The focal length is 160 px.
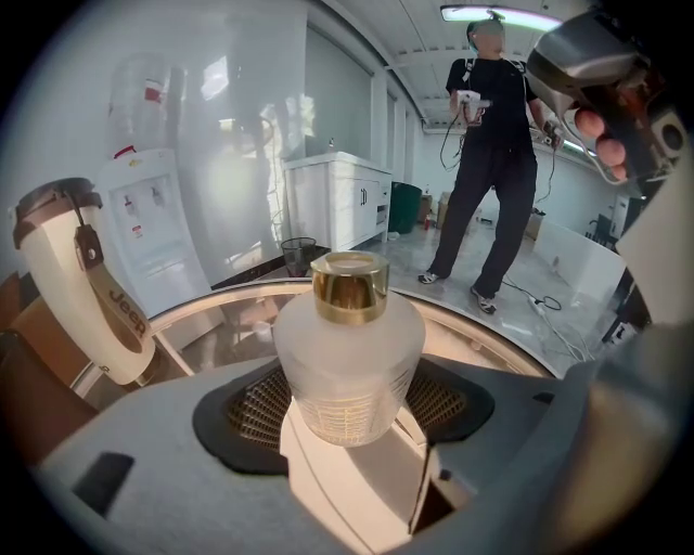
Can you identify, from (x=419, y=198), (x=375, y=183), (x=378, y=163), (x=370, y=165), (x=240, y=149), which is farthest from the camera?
(x=378, y=163)

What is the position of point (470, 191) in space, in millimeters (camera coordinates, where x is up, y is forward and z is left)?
(485, 744, -703)

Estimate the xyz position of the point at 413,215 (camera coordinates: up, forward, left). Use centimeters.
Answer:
(80.4, 199.9, -88.0)

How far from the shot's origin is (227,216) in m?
0.859

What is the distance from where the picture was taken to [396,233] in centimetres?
196.5

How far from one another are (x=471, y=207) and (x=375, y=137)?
228.2 cm

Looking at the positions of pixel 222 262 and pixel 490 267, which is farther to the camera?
pixel 222 262

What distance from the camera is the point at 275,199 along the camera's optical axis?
1102mm

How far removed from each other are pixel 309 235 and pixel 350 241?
314mm

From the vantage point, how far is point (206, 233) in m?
0.785

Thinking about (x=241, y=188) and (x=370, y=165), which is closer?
(x=241, y=188)

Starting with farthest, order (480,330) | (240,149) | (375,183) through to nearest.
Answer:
(375,183)
(240,149)
(480,330)

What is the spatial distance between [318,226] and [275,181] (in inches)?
18.55

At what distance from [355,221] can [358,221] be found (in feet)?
0.142

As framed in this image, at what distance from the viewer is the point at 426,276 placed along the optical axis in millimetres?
1092

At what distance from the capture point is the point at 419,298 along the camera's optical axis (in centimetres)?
20.5

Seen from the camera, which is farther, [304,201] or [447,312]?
[304,201]

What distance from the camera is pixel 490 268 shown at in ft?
2.564

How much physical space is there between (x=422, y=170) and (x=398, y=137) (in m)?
2.026

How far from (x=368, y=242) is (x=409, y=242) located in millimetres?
504

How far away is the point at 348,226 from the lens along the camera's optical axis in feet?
3.694

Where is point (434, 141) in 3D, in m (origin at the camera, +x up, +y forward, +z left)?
(4.016, 3.711, -2.598)

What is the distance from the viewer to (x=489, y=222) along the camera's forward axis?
11.608ft
